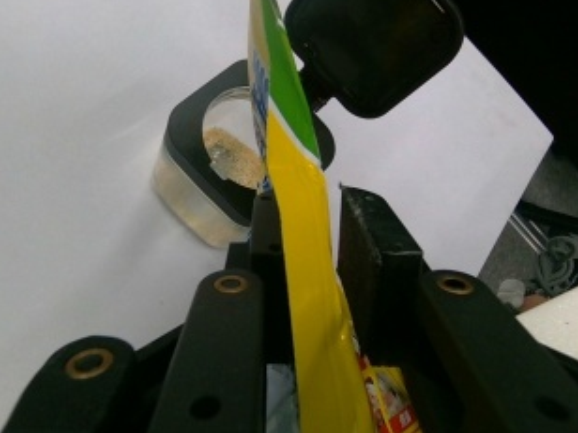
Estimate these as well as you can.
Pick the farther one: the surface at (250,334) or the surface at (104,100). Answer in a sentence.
Ranking the surface at (250,334) and the surface at (104,100) by depth, the farther comes out as the surface at (104,100).
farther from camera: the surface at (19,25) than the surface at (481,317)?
yep
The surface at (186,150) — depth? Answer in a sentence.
The distance from the camera to the surface at (186,150) is 7.5 inches.
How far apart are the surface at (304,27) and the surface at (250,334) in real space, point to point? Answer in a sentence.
A straight line from the surface at (304,27) to the surface at (250,334) would be 7.3 inches long.
